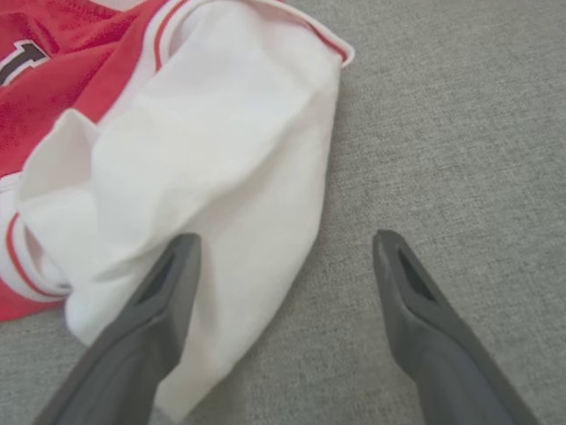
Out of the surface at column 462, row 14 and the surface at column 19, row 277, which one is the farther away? The surface at column 462, row 14
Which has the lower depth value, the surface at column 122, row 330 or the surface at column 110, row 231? The surface at column 122, row 330
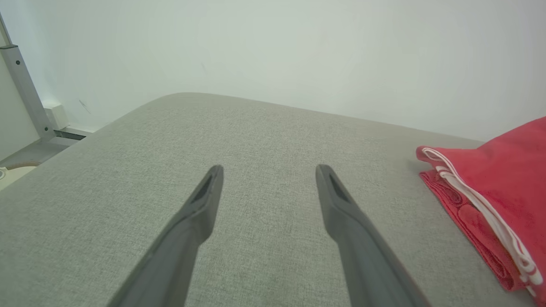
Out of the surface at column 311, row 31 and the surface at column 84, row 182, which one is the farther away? The surface at column 311, row 31
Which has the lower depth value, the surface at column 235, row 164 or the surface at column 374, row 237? The surface at column 374, row 237
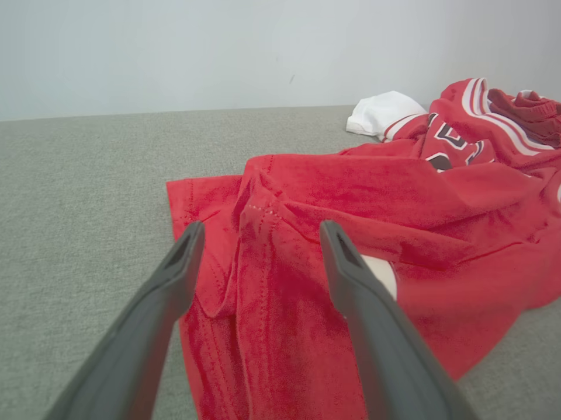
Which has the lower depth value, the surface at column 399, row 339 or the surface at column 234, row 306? The surface at column 399, row 339
